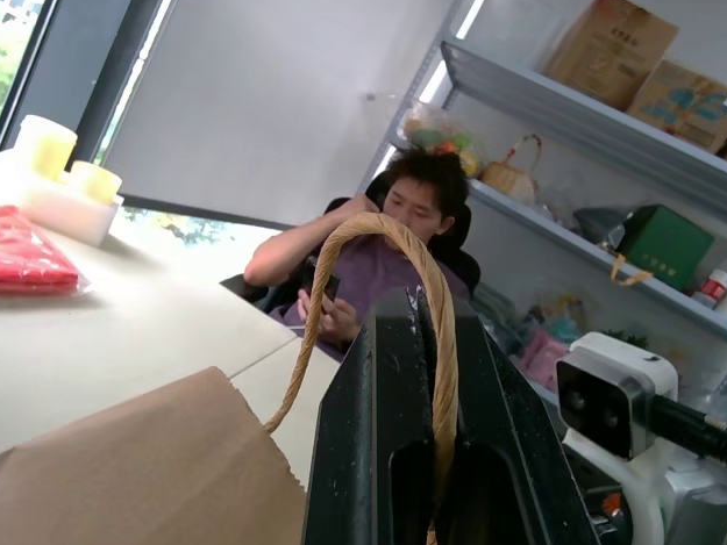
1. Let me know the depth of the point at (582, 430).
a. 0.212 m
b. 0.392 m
a
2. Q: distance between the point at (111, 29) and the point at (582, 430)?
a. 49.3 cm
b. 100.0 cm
b
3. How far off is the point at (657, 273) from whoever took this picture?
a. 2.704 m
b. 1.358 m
b
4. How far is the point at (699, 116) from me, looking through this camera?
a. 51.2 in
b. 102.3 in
a
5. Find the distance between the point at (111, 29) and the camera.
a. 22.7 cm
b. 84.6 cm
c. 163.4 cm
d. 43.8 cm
b
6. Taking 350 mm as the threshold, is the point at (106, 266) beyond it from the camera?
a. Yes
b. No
a
